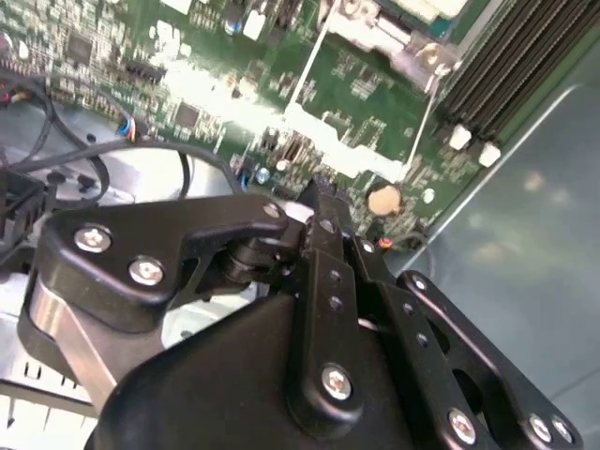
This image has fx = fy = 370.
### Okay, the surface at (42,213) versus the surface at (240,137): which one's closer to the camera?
Going with the surface at (42,213).

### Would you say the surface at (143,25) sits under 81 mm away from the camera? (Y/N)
N

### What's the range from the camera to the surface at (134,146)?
201 mm, roughly.

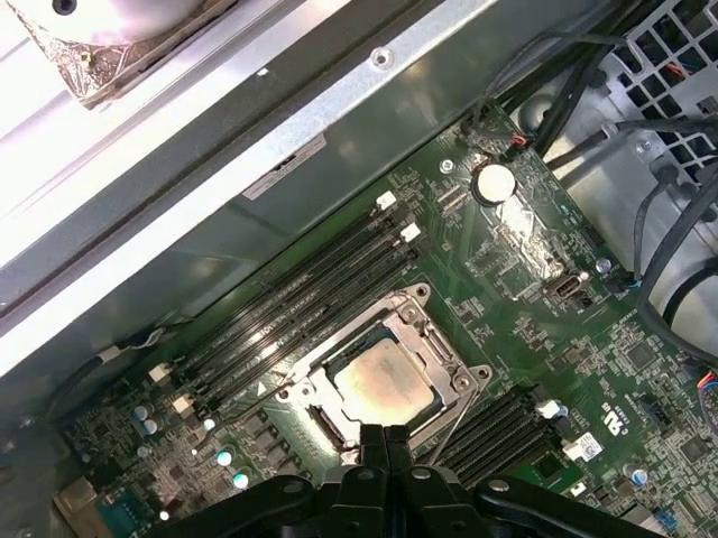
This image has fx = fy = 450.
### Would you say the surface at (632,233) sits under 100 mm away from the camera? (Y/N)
N

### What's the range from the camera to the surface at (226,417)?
244 mm, roughly.

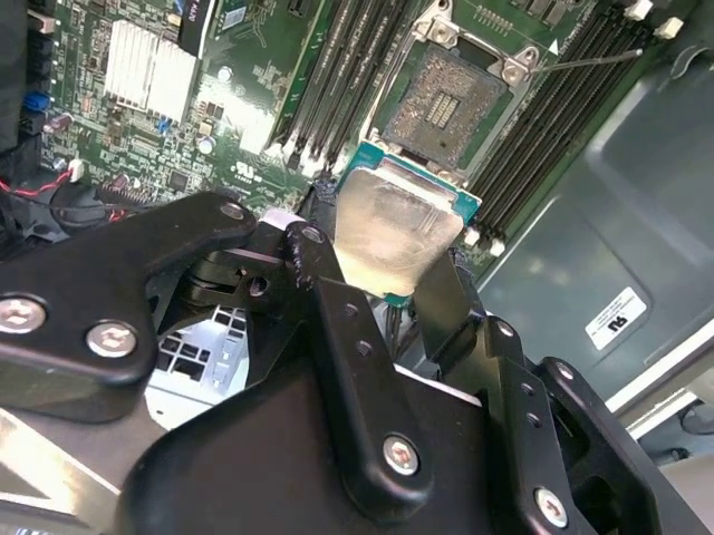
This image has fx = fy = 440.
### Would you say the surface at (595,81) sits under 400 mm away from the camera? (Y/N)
Y

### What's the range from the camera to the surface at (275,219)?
122 mm, roughly.

